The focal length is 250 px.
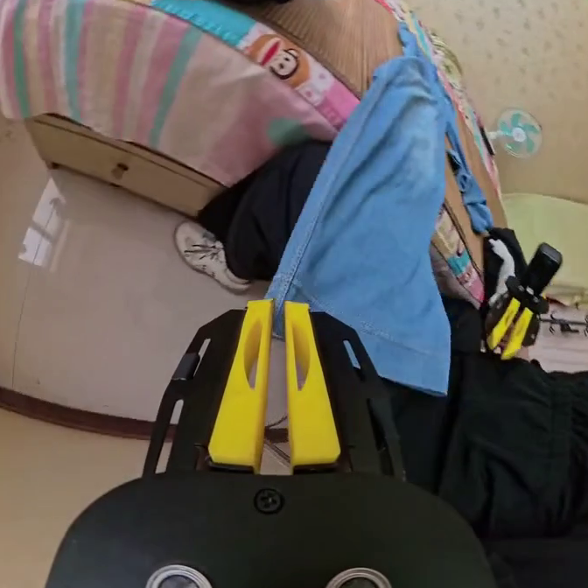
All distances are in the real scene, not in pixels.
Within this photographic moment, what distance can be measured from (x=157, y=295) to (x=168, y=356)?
0.20 metres

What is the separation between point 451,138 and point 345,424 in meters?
0.81

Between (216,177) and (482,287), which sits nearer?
(216,177)

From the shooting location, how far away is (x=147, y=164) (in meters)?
0.45

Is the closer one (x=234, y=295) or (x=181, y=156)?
(x=181, y=156)

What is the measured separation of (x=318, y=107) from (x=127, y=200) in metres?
0.64

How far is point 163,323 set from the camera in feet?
2.29

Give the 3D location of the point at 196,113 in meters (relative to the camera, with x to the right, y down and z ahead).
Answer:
(-0.134, -0.260, 0.284)

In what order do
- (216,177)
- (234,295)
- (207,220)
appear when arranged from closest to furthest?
1. (216,177)
2. (207,220)
3. (234,295)

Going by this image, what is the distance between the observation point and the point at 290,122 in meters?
0.29

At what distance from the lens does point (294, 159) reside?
29.8 centimetres

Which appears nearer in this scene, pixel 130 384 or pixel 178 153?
pixel 178 153

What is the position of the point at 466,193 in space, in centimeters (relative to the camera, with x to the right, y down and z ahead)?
(47.9, -28.2, 56.6)

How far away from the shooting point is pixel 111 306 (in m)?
0.60

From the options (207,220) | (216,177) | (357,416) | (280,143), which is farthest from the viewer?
(207,220)

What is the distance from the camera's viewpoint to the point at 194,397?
0.07 meters

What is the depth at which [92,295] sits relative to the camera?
0.56 metres

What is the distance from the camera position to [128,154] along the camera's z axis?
413 mm

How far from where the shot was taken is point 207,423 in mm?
65

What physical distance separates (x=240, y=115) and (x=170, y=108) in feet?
0.35

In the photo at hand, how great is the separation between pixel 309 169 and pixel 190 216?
566 millimetres

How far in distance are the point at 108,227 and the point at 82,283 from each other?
0.581 ft

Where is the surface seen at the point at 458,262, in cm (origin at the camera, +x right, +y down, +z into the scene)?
(41.7, -8.4, 55.4)
